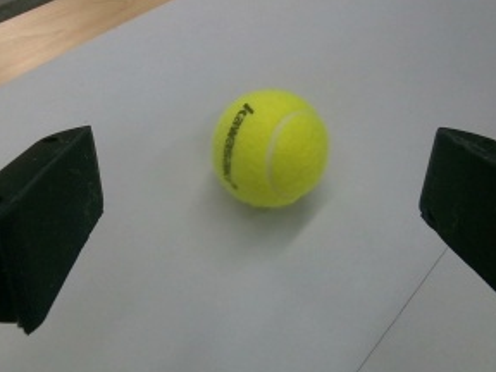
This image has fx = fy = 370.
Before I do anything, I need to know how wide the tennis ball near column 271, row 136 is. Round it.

I'd say 6cm.

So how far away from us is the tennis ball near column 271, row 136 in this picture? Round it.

Looks like 18cm.

